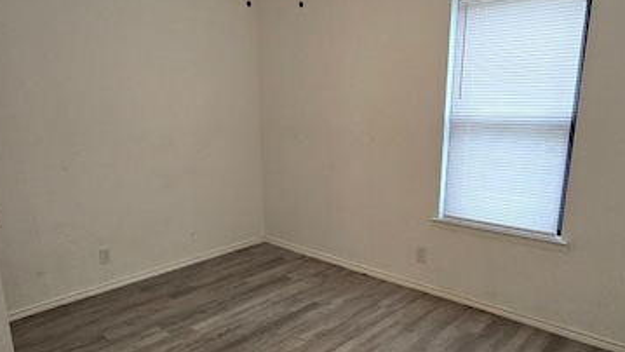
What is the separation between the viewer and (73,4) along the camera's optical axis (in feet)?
10.3

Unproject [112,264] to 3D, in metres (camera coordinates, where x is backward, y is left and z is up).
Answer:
(-3.51, 1.70, -0.75)

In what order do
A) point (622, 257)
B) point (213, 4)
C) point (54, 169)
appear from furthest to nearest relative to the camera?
point (213, 4), point (54, 169), point (622, 257)

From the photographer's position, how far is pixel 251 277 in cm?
376

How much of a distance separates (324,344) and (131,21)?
285 centimetres

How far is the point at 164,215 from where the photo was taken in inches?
152

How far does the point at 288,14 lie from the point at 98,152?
210 cm

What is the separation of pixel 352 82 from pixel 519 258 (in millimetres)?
1865

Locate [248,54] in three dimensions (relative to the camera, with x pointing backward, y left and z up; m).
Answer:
(-4.40, 0.66, 1.19)

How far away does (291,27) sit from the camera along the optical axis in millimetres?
4139

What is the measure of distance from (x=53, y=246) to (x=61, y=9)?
5.68 ft

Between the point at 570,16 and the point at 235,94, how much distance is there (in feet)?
9.09

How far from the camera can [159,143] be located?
376 centimetres

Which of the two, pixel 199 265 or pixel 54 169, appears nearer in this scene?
pixel 54 169

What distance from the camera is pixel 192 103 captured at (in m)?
3.97

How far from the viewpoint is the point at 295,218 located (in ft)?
14.6

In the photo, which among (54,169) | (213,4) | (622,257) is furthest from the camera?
(213,4)

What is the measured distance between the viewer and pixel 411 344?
275cm

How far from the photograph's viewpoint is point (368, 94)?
3.68 metres

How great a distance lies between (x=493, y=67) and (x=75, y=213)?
3.22m

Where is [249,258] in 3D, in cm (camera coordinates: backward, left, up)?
(-424, 64, -83)

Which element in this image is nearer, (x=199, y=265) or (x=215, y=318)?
(x=215, y=318)

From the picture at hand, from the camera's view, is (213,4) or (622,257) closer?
(622,257)
